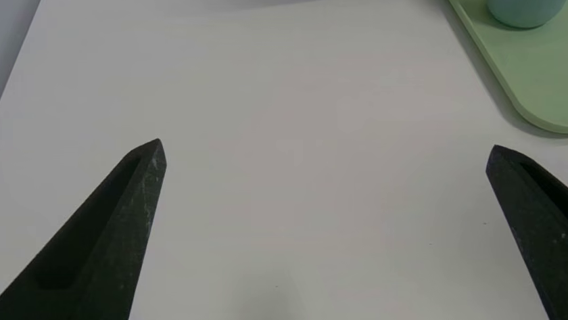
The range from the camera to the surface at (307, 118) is 350 mm.
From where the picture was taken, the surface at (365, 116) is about 345 mm away.
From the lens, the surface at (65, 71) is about 417 mm away.
